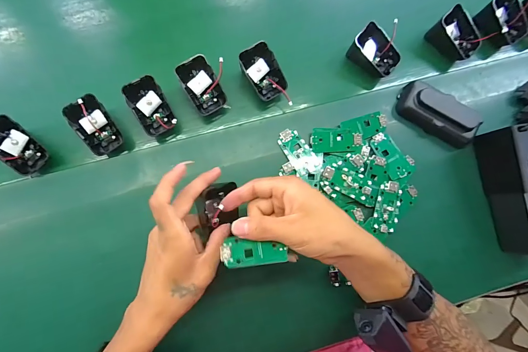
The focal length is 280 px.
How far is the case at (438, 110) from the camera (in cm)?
36.7
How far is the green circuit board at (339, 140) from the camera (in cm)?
36.2
